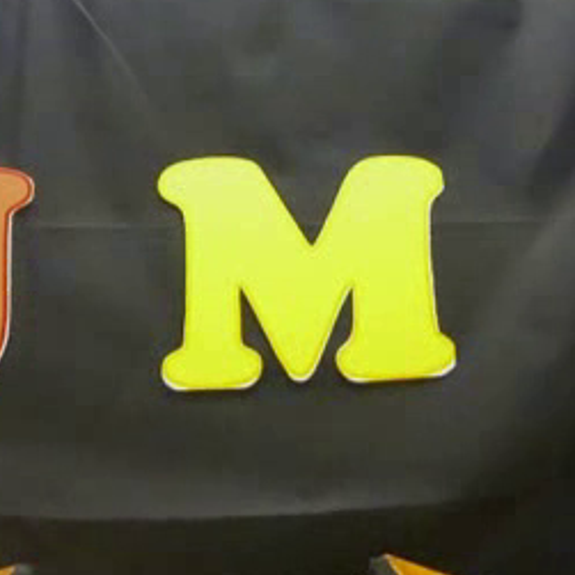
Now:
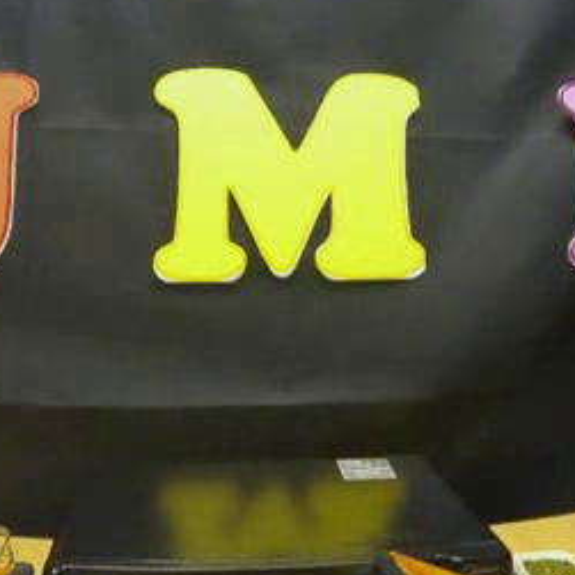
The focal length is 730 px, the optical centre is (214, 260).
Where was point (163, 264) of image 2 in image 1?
[173, 371]
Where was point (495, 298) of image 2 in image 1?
[531, 391]
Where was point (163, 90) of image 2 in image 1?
[168, 183]
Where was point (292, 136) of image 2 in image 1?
[307, 228]
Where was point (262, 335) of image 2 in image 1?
[280, 442]
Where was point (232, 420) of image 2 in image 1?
[252, 532]
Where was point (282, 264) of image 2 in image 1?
[301, 367]
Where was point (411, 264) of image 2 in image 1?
[439, 361]
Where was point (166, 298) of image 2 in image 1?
[176, 407]
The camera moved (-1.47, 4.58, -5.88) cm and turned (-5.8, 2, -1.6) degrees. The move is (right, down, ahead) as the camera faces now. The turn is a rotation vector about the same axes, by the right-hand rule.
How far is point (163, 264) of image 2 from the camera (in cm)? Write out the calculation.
Match in image 1: (173, 371)
Lens distortion: too large to triangulate
Depth by eye ≈ 81.9 cm
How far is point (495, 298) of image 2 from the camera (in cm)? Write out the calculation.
Match in image 1: (531, 391)
Lens distortion: too large to triangulate
Depth by eye ≈ 83.6 cm
